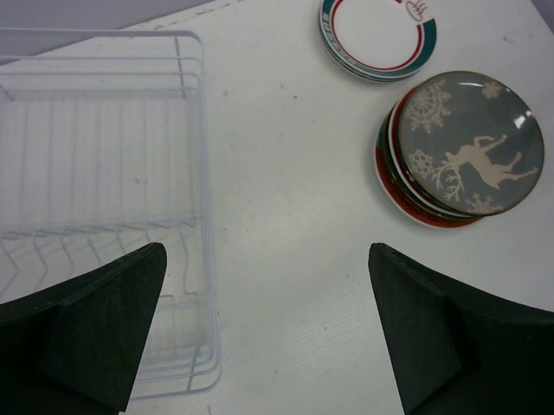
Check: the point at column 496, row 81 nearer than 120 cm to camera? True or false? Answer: True
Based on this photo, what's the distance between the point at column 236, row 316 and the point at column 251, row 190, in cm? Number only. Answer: 17.4
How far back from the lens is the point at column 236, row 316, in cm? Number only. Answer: 44.8
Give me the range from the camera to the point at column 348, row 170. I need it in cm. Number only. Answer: 51.3
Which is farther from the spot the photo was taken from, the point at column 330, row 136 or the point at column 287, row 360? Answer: point at column 330, row 136
